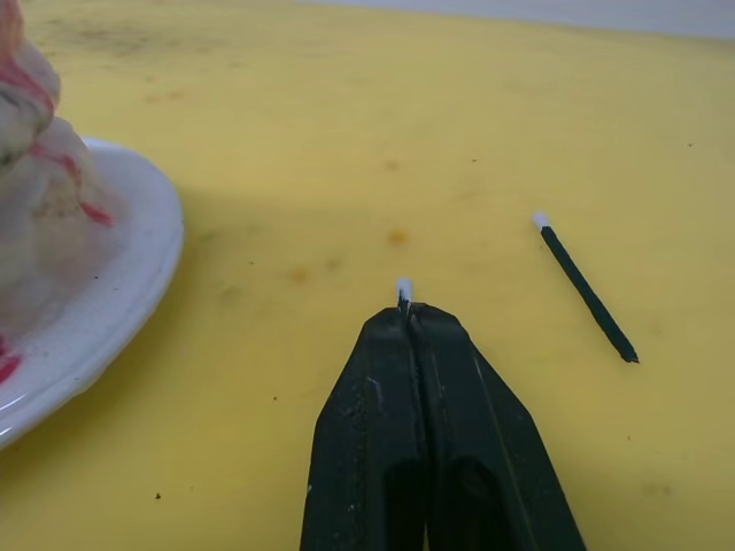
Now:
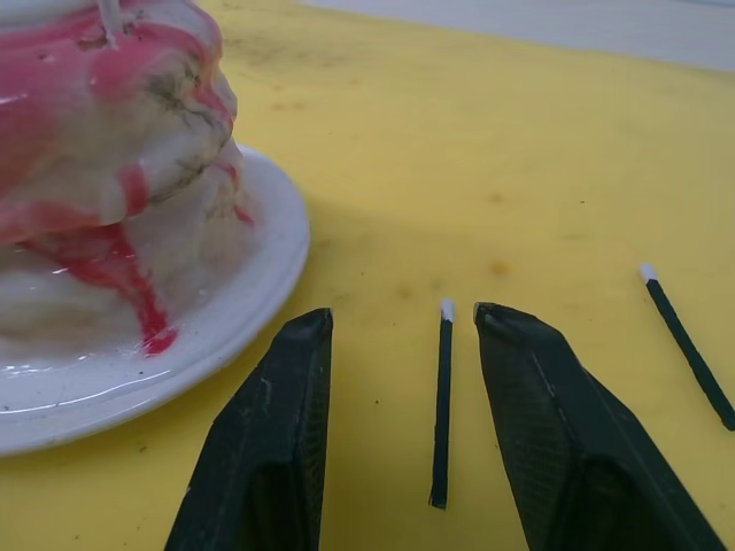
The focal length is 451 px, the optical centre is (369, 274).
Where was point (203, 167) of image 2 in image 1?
[12, 156]
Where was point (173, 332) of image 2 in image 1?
[16, 358]
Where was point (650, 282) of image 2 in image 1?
[544, 230]
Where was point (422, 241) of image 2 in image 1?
[314, 220]
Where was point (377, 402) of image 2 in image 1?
[274, 397]
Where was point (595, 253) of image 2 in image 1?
[491, 210]
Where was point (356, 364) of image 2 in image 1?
[249, 360]
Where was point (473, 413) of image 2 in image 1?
hidden
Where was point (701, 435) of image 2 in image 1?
[603, 372]
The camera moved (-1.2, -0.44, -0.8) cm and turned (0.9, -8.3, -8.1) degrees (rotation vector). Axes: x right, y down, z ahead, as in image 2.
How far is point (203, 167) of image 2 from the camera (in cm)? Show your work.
Same point in image 1: (12, 156)
Lens distortion: small
Without the rotation = (12, 156) rotated by (-0.9, 8.3, 8.1) degrees = (126, 134)
Disparity in x = 126 - 203 = -77 px
Pixels from centre = 126 - 369 = -243 px
Depth = (focal length * move right - pixels from centre * move ahead) / disparity = (451 * (-1.2) - (-243) * (-0.8)) / (-77) = (-541.2 - 194.4) / (-77) = -735.6 / (-77) = 9.6 cm
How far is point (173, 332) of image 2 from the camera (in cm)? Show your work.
Same point in image 1: (16, 358)
Lens distortion: small
Without the rotation = (16, 358) rotated by (-0.9, 8.3, 8.1) degrees = (103, 315)
Disparity in x = 103 - 173 = -70 px
Pixels from centre = 103 - 369 = -266 px
Depth = (focal length * move right - pixels from centre * move ahead) / disparity = (451 * (-1.2) - (-266) * (-0.8)) / (-70) = (-541.2 - 212.8) / (-70) = -754 / (-70) = 10.8 cm
